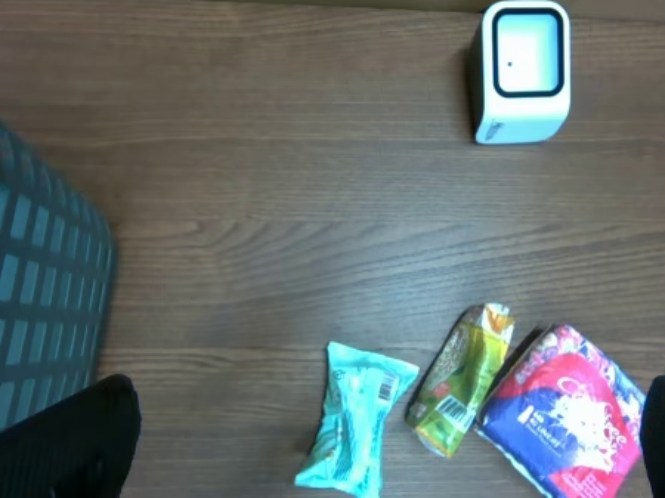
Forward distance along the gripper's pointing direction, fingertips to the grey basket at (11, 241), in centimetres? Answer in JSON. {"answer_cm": 17.2}
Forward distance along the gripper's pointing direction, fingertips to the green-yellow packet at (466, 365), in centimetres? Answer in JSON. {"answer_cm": 25.8}
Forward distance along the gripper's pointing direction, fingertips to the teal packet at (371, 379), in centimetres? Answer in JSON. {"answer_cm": 25.9}
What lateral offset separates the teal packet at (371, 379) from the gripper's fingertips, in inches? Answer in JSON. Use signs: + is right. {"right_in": -0.4}
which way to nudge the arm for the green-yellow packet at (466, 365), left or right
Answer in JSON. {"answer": "right"}
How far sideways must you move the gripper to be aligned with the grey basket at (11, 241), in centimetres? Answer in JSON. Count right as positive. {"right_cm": -21.4}
